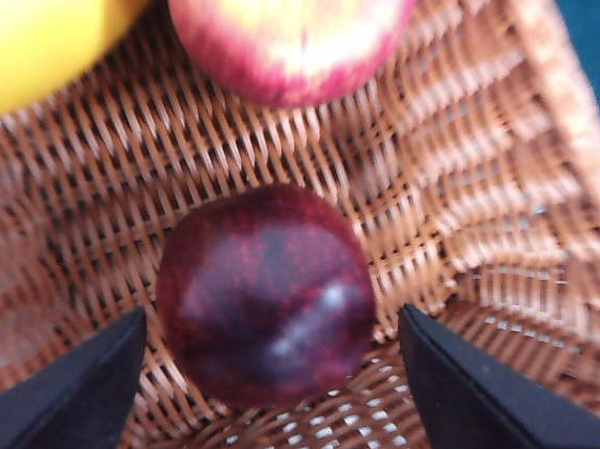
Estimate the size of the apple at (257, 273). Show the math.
True size ≈ 5.4 cm
Opposite edges: (234, 196), (297, 400)
Apparent size = √((297 − 234)² + (400 − 196)²) = 214 px
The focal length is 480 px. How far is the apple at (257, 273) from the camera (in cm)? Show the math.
Distance from the camera = focal length × true size / apparent size = 480 × 5.4 / 214 = 12.1 cm
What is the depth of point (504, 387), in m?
0.082
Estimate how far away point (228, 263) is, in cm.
11.4
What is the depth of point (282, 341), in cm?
11.2
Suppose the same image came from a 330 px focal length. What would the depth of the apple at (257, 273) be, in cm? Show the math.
Distance from the camera = focal length × true size / apparent size = 330 × 5.4 / 214 = 8.3 cm
